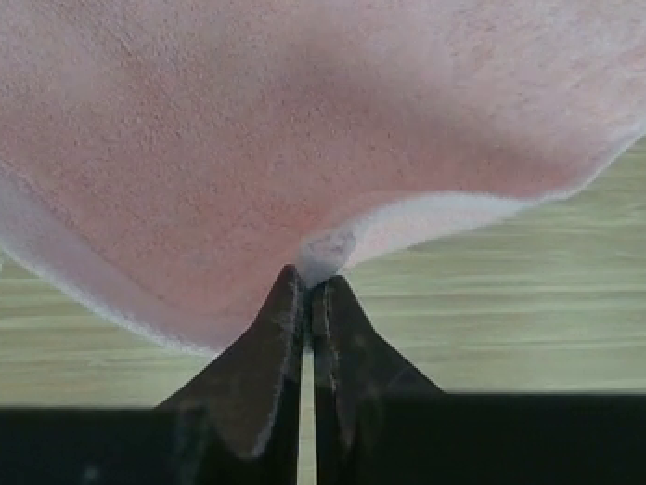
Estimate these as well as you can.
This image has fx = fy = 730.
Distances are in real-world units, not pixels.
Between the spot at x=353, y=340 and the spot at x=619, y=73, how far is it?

about 6.9 in

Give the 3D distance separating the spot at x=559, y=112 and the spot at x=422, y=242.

about 2.6 in

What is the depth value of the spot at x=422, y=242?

about 10.4 in

